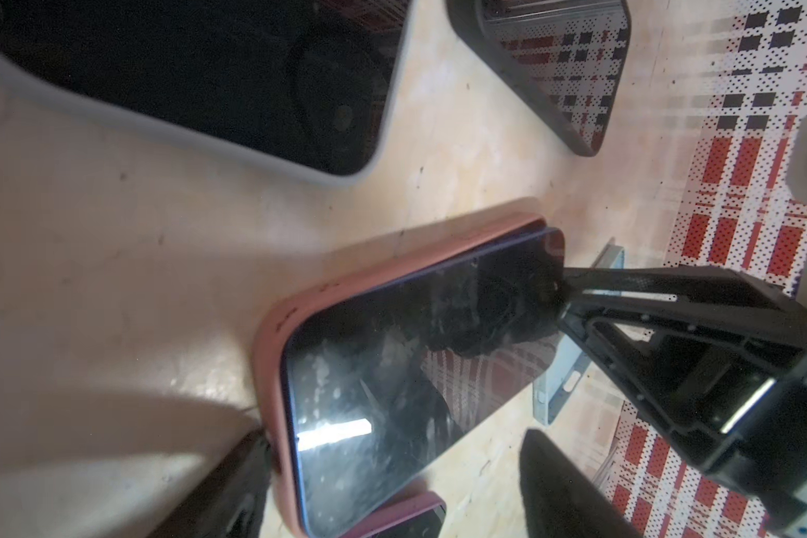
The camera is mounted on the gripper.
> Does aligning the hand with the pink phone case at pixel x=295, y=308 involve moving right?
No
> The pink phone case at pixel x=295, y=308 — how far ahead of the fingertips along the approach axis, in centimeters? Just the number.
1.3
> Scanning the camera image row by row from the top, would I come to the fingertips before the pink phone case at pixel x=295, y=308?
No
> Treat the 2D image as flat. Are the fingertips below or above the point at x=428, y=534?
Above
